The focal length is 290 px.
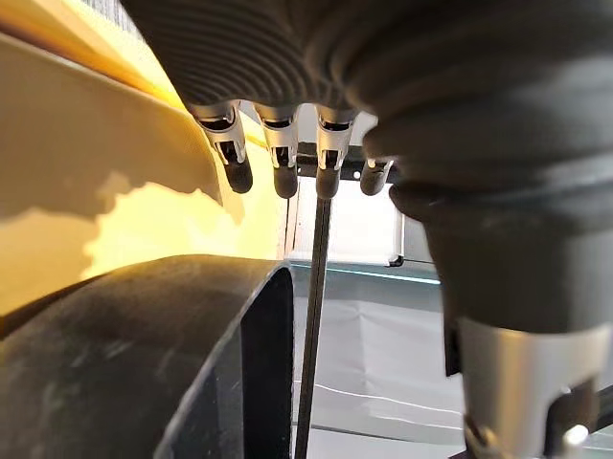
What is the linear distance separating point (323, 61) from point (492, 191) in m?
0.045

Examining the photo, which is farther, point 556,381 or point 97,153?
point 97,153

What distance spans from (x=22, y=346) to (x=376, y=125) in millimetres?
93

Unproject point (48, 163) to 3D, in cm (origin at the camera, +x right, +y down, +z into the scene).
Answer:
(-7.3, -2.1, 7.9)

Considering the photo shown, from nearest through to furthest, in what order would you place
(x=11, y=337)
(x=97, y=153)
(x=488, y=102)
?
(x=488, y=102)
(x=11, y=337)
(x=97, y=153)

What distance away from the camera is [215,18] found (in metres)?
0.057

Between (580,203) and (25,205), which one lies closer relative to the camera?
(580,203)

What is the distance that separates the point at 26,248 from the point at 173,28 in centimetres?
6.4

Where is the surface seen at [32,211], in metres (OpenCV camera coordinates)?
(-0.071, -0.007, 0.073)

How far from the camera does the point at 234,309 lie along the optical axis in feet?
0.222

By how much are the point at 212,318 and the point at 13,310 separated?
52 mm

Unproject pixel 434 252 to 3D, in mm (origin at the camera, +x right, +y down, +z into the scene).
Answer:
(27, 3, 67)

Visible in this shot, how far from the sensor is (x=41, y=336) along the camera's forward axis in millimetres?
65

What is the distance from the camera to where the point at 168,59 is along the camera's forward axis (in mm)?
70

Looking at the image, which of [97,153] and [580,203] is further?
[97,153]

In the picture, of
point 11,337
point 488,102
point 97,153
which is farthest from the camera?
point 97,153

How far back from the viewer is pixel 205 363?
0.182ft

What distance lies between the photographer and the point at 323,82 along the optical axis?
0.244ft

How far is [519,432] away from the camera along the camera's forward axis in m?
0.070

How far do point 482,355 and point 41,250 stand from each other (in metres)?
0.114

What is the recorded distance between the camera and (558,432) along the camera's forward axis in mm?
68

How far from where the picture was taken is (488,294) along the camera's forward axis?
6.2cm

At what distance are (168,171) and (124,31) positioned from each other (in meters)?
0.051
